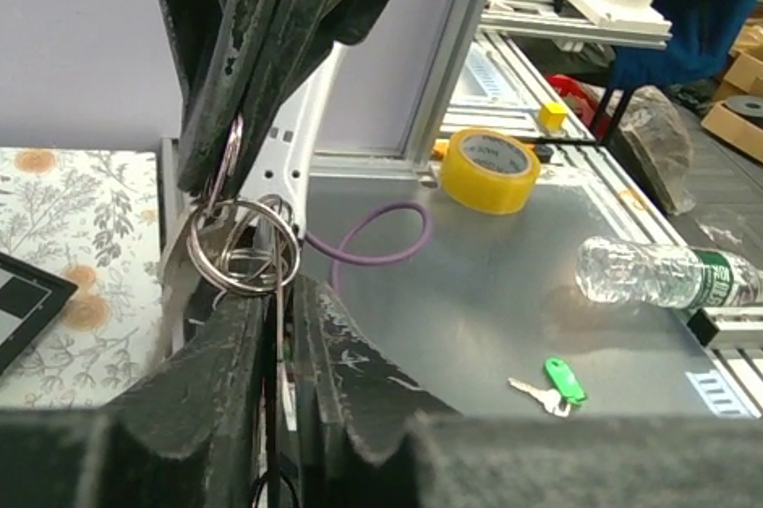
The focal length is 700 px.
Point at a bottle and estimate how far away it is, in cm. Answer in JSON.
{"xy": [677, 277], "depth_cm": 67.3}
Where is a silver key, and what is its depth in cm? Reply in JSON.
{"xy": [538, 393], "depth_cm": 58.8}
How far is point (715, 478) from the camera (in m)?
0.032
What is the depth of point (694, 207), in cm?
242.9
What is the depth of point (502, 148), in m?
0.819
